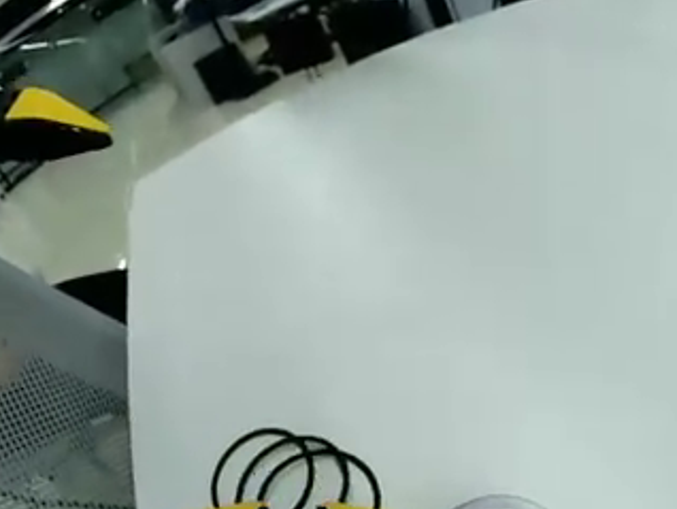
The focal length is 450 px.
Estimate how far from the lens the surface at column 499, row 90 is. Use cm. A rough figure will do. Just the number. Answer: 34
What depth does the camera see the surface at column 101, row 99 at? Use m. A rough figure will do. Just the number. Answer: 4.31
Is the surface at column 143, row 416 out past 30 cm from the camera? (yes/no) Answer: no
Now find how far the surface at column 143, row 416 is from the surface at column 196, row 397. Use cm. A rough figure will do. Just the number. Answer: 3
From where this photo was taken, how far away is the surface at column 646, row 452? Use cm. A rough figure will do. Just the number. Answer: 11
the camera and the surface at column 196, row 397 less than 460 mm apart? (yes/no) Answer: yes
